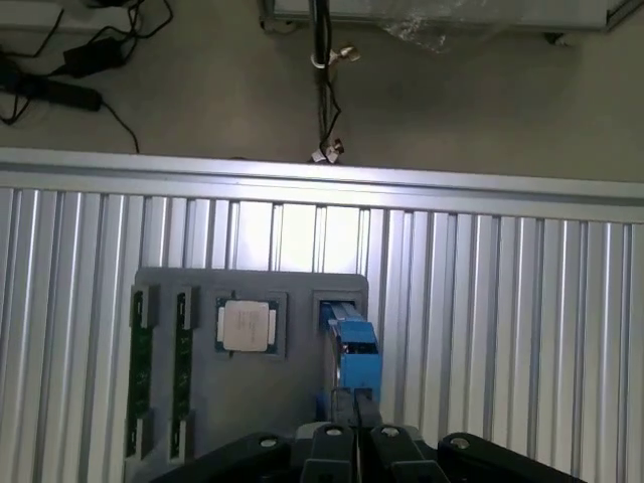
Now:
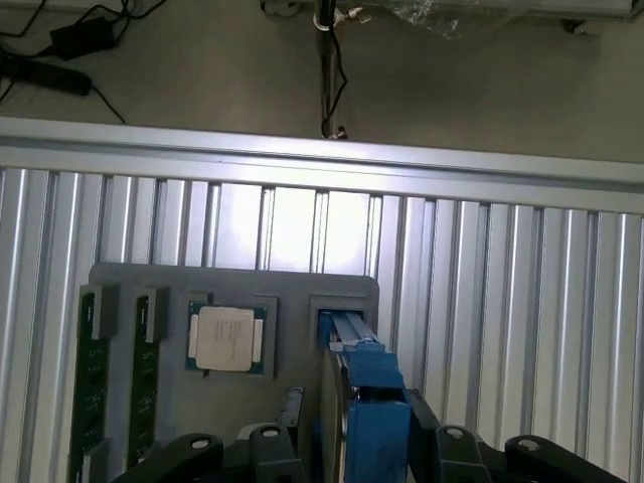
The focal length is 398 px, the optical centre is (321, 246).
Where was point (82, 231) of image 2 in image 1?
[127, 242]
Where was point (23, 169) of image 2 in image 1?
[79, 192]
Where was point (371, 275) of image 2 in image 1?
[362, 273]
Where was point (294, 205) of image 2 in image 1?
[299, 218]
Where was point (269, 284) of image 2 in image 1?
[279, 282]
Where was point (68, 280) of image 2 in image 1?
[117, 281]
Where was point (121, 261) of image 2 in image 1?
[160, 265]
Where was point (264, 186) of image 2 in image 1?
[274, 203]
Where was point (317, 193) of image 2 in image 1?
[317, 208]
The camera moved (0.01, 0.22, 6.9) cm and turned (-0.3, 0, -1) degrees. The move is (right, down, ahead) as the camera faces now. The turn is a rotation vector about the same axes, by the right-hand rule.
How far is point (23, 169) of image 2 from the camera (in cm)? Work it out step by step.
Same point in image 1: (79, 192)
Lens distortion: small
With the camera's turn undone = (79, 192) rotated by (0.3, 0, 1) degrees = (80, 186)
Shift in x = 80 - 23 = 57 px
Pixels from centre = 80 - 321 = -241 px
Depth = (focal length * move right - pixels from centre * move ahead) / shift = (398 * 0.01 - (-241) * 6.9) / 57 = (3.98 - (-1662.9)) / 57 = 1666.88 / 57 = 29.2 cm
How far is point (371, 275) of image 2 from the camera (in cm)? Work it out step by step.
Same point in image 1: (362, 273)
Lens distortion: small
With the camera's turn undone = (362, 273) rotated by (0.3, 0, 1) degrees = (362, 272)
Shift in x = 362 - 371 = -9 px, too small to triangulate
Depth by eye: about 28.7 cm
